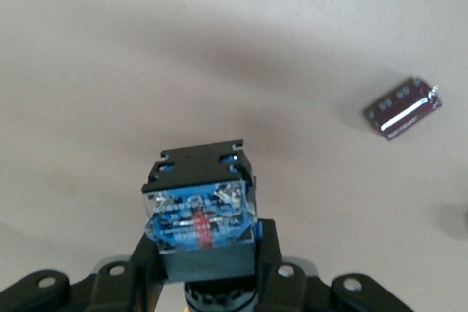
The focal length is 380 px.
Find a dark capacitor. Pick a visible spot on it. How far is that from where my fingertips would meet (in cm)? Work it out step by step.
Where the fingertips would meet: at (214, 241), depth ≈ 16.4 cm
Dark capacitor: at (401, 108), depth ≈ 29.8 cm
Forward = object depth − fingertip depth = 29.8 − 16.4 = 13.4 cm
Right of the fingertips ≈ 13.9 cm
Down from the fingertips ≈ -5.6 cm
Straight-line distance = √(forward² + right² + down²) = √(13.4² + 13.9² + (-5.6)²) = 20.1 cm
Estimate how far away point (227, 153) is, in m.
0.147
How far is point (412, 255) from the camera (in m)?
0.353
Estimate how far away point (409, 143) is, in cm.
32.8
